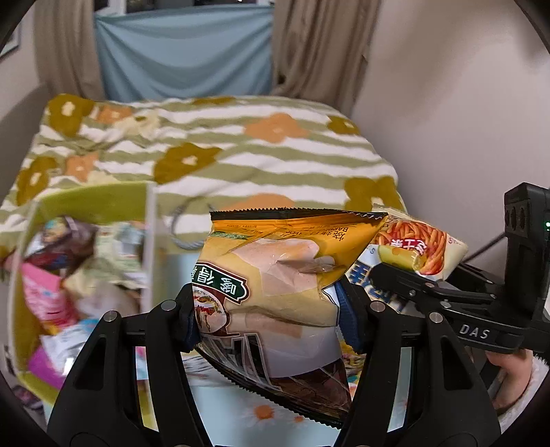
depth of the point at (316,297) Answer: 7.7 cm
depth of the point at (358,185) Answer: 74.1 cm
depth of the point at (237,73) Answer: 118.0 cm
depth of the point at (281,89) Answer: 111.9 cm
